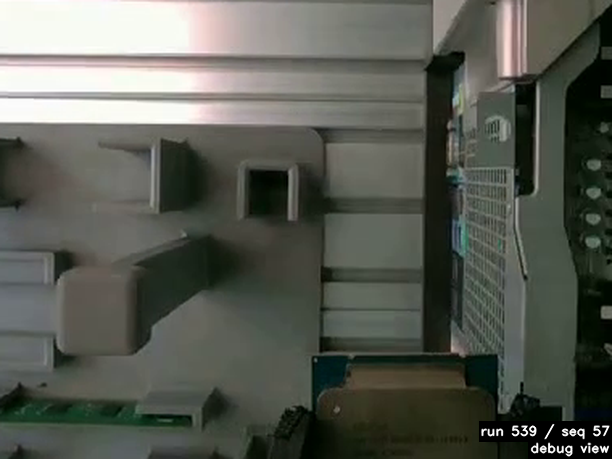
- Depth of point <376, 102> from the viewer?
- That's 35.6 cm.
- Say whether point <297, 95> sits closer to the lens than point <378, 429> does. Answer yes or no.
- No.
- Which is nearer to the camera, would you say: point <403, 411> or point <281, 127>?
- point <403, 411>
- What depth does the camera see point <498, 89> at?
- 21.4 cm, roughly.
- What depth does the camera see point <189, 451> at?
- The depth is 37.5 cm.
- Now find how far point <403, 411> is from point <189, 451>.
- Just about 25.3 cm.
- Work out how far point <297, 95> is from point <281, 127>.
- Around 2.1 cm, point to point.
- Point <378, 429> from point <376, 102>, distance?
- It's about 23.6 cm.
